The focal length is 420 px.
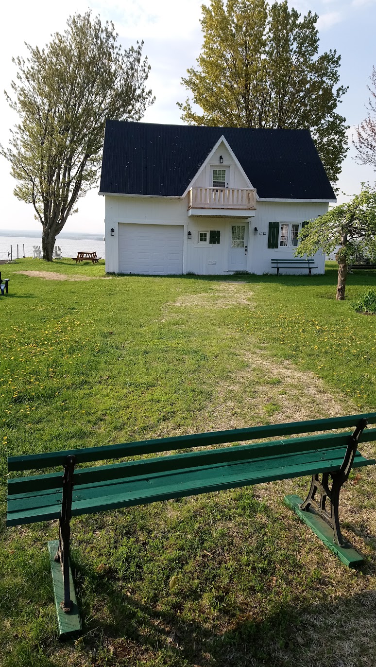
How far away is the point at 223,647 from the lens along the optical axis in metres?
2.51

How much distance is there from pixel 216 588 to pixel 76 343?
233 inches

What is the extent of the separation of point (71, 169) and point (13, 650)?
32.3 metres

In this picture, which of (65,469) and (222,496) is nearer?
(65,469)

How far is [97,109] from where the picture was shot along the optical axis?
97.1 feet

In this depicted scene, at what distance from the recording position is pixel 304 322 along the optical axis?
1035 centimetres

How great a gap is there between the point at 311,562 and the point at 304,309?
9.41 metres

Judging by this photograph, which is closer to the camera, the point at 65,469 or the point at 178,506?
the point at 65,469

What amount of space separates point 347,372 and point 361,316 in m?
4.59

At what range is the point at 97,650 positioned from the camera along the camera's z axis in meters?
2.47

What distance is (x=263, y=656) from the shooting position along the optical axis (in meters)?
2.46

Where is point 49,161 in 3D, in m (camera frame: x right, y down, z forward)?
(-9.74, -12.07, 28.80)

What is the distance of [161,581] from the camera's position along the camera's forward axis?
2976 millimetres

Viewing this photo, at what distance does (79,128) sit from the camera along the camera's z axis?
94.9ft

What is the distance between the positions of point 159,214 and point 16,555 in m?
19.7

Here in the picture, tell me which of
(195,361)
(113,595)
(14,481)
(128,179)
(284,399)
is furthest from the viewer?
(128,179)

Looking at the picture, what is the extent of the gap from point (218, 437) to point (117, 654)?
4.39ft

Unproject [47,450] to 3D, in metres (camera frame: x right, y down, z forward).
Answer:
(-1.45, 1.21, 4.34)

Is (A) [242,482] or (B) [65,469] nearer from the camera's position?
(B) [65,469]

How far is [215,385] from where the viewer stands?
6.33 meters

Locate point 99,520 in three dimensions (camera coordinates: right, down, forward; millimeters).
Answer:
(-739, 1566, 3547)

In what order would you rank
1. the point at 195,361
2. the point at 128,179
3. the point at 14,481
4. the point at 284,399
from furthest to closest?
1. the point at 128,179
2. the point at 195,361
3. the point at 284,399
4. the point at 14,481

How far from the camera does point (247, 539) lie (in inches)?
133
